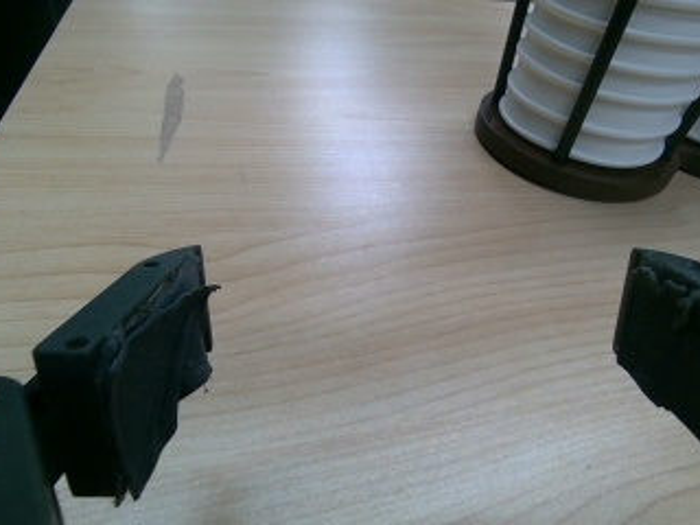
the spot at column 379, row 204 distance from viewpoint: 206 millimeters
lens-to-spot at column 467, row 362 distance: 150 millimeters
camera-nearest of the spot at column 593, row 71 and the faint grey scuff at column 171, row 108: the spot at column 593, row 71
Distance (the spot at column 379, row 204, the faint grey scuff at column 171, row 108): 127 millimeters
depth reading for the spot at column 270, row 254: 177 millimeters
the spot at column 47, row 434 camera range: 66 millimeters
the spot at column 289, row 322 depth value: 155 millimeters
